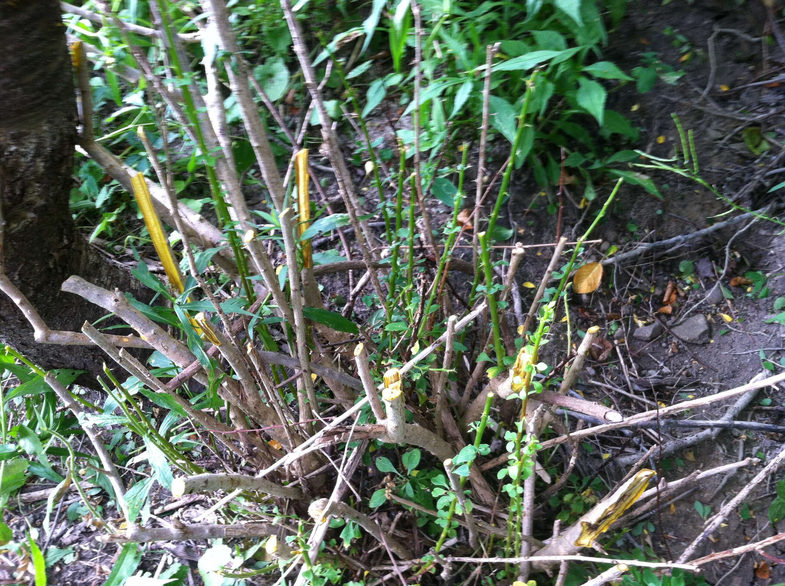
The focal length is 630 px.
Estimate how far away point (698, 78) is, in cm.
135.9
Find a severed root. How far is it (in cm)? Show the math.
Position in the image: (187, 533)
Endpoints: (98, 538), (274, 529)
Size in the image = sqrt((274 - 98)^2 + (538 - 529)^2) = 176 px
Physical size: about 21.5 cm
Distance from the camera = focal length * physical size / size in the image = 630 * 21.5 / 176 = 77.0 cm
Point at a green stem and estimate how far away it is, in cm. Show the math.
Position in the image: (534, 361)
Endpoints: (505, 549), (622, 179)
Size in the image = sqrt((622 - 505)^2 + (549 - 179)^2) = 388 px
Physical size: about 43.5 cm
Distance from the camera = focal length * physical size / size in the image = 630 * 43.5 / 388 = 70.6 cm
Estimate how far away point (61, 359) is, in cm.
107.0
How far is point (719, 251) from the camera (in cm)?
127.3
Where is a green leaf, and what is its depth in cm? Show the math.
Position in the image: (534, 60)
Endpoints: (491, 69), (581, 48)
Size in the image = sqrt((581 - 491)^2 + (69 - 48)^2) = 92 px
Physical size: about 14.8 cm
Distance from the camera = focal length * physical size / size in the image = 630 * 14.8 / 92 = 101.3 cm
